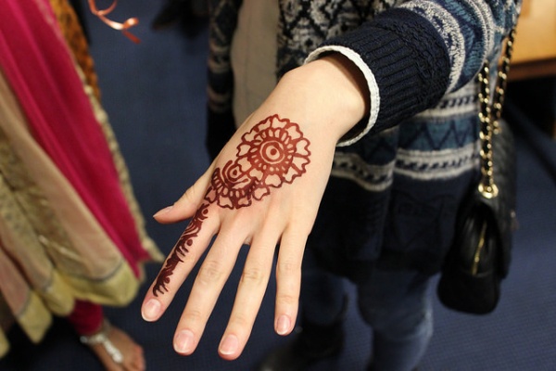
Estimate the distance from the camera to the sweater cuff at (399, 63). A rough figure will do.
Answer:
About 53 cm
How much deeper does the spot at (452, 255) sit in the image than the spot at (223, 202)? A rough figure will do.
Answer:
About 22 cm
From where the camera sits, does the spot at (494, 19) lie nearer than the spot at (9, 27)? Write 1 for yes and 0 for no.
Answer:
1
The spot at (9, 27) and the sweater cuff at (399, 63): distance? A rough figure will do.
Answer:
About 42 cm
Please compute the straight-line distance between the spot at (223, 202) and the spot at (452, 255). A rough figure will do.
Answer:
About 32 cm
